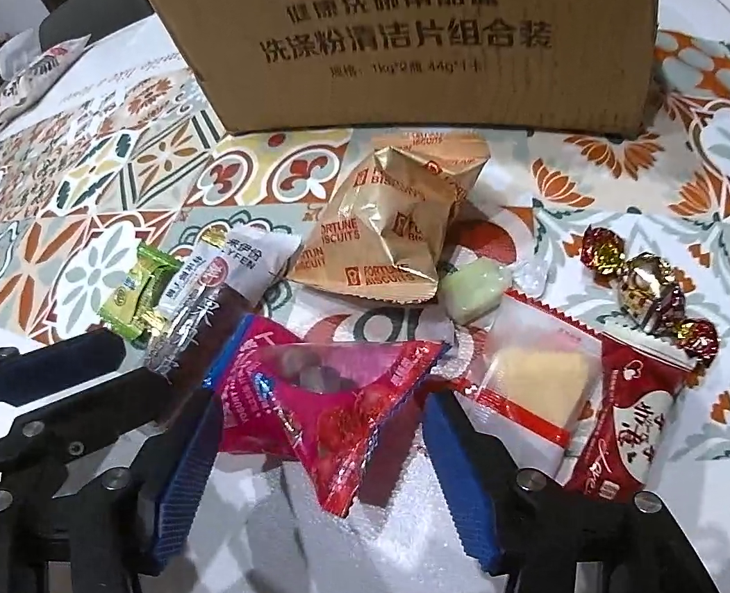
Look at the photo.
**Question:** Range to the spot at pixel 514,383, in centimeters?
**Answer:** 12.1 cm

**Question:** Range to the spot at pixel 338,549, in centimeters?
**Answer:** 11.7 cm

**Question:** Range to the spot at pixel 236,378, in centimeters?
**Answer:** 12.3 cm

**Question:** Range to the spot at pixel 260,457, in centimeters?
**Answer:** 13.8 cm

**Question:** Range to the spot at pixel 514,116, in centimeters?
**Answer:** 18.0 cm

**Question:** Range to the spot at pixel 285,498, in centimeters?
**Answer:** 12.9 cm

